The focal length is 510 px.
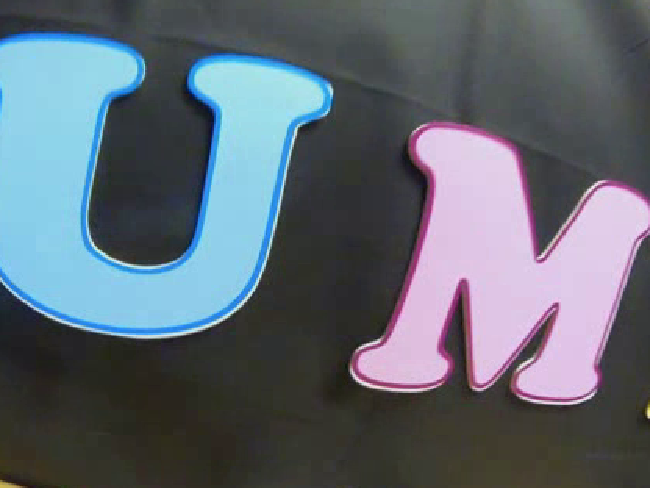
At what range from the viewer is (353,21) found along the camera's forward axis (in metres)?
0.45

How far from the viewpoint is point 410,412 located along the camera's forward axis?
0.54 m

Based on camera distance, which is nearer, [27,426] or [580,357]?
[27,426]

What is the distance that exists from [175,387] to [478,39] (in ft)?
1.72

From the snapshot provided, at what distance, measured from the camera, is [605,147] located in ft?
1.68

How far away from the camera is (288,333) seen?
0.49 m

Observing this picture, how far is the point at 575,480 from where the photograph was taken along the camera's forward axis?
1.956 feet

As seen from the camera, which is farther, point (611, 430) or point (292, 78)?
point (611, 430)

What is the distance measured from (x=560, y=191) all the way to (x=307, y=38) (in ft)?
1.04

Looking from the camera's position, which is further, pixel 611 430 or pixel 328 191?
pixel 611 430

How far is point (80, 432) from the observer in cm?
49.1

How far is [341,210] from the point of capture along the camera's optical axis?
1.570 feet

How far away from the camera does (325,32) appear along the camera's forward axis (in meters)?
0.45

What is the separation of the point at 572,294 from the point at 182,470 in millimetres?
516

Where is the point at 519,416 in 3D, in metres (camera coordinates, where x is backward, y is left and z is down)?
(-0.558, -0.253, 0.231)

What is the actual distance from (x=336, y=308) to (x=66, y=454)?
0.39 m

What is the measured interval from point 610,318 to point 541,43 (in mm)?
364

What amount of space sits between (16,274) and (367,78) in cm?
40.9

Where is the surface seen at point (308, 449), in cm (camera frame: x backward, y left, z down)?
(-53.5, 1.0, 26.8)

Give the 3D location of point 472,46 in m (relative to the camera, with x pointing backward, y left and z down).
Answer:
(-0.470, -0.162, -0.230)

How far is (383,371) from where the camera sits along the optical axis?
0.52 m
